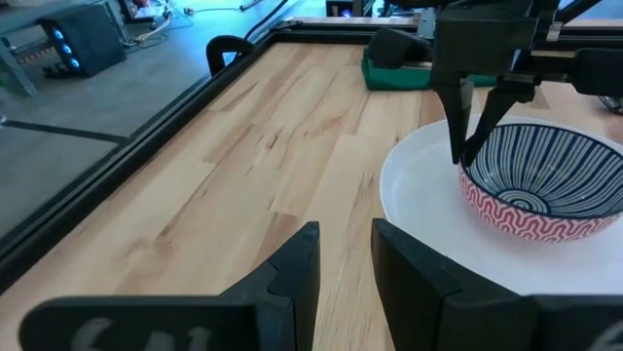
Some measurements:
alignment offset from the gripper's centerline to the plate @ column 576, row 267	196 millimeters to the right, then 94 millimeters down.
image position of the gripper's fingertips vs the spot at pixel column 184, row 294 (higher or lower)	Higher.
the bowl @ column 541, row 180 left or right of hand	Right.
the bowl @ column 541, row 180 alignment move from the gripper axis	204 millimeters to the right, then 47 millimeters down.
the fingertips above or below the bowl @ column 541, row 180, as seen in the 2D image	Below.
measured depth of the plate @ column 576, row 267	246 millimeters.
